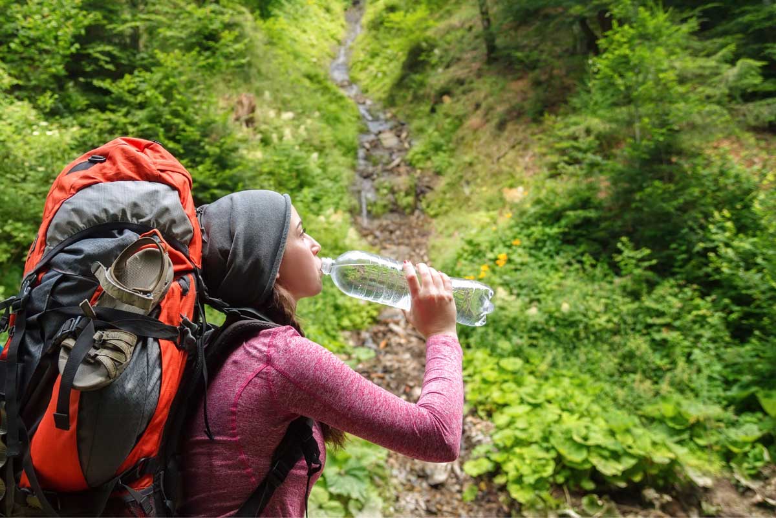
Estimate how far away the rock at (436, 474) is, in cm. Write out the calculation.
Edges: (423, 470), (451, 470)
True size: about 29.5 cm
Size in pixels = 451 - 423 = 28 px
Focal length: about 490 px
Depth = focal length * true size / size in pixels = 490 * 29.5 / 28 = 516.2 cm
